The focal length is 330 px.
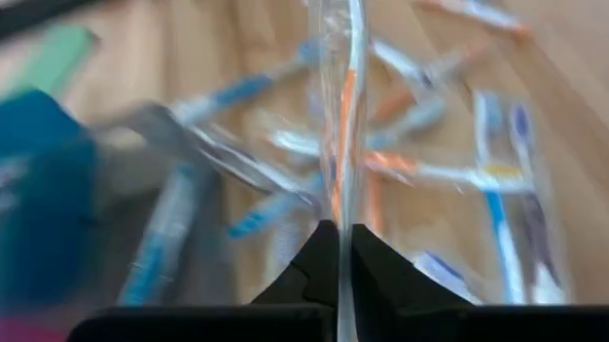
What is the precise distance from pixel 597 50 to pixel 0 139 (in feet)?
1.74

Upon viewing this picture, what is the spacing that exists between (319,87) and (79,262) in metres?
0.25

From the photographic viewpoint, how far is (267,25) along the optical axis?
0.35 m

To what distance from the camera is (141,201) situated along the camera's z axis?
0.962ft

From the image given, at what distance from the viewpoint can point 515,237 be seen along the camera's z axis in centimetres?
19.0

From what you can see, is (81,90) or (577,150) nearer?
(577,150)

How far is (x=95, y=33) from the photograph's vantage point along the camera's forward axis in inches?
17.28

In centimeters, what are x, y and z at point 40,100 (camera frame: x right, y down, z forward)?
(-23.7, -6.4, 30.2)

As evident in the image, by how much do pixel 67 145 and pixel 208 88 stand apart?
136 millimetres

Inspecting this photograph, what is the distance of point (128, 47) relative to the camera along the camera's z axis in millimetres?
405

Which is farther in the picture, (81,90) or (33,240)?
(81,90)

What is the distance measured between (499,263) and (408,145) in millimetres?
95

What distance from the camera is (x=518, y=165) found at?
8.51 inches

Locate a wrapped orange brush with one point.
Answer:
[345,124]

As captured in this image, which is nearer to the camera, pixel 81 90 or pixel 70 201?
pixel 70 201

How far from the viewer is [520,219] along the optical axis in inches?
7.59

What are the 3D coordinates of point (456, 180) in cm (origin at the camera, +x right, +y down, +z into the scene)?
(9.8, 0.6, 21.3)

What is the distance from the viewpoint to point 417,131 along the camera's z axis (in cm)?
24.4
